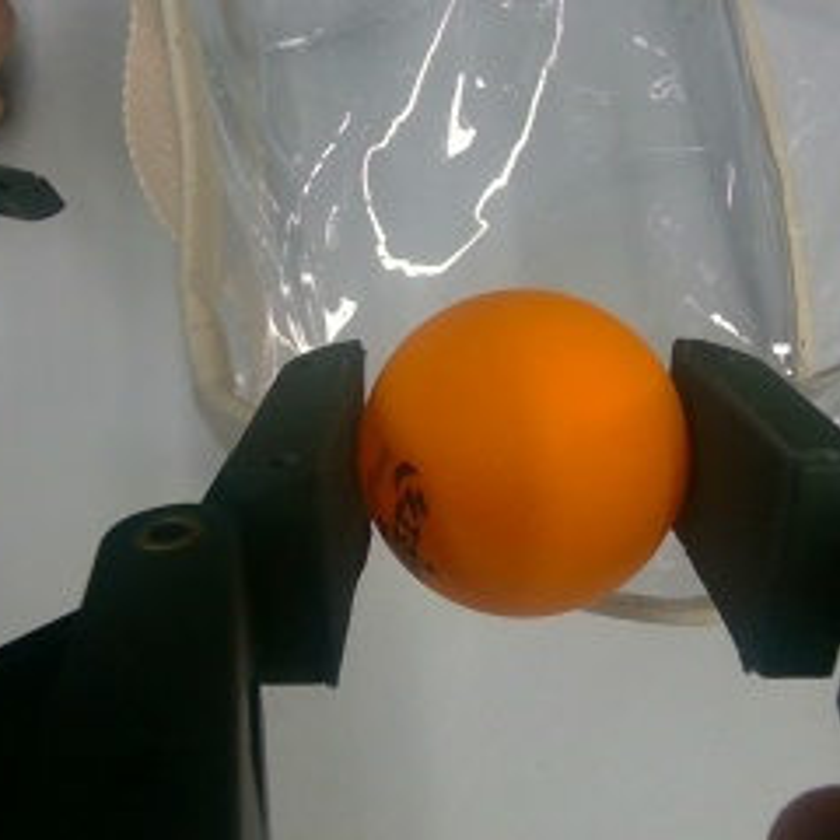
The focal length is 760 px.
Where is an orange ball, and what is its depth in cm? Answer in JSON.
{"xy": [523, 428], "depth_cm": 8.3}
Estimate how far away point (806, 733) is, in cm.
32.6
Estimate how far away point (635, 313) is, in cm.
33.9
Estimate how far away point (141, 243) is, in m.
0.339
